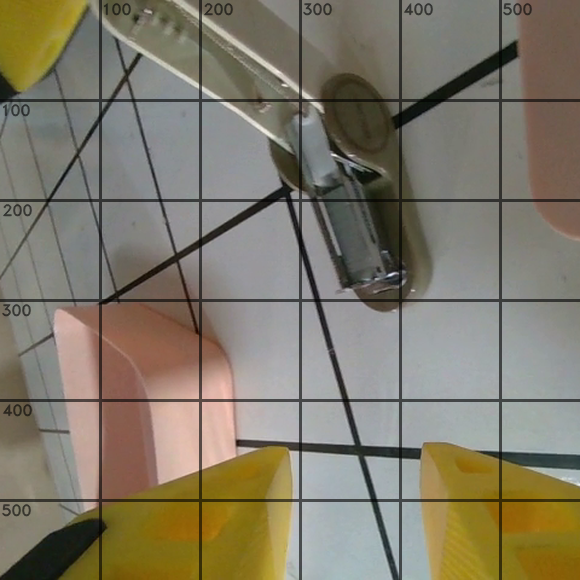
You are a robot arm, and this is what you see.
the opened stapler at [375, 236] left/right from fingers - Right by 0.6 centimetres.
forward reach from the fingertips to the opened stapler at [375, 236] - 5.7 centimetres.
